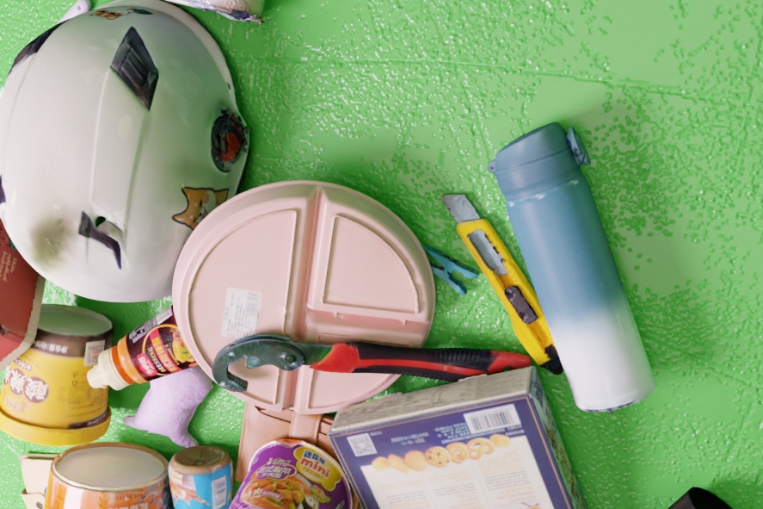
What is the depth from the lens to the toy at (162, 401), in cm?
80.6
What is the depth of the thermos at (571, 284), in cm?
60.7
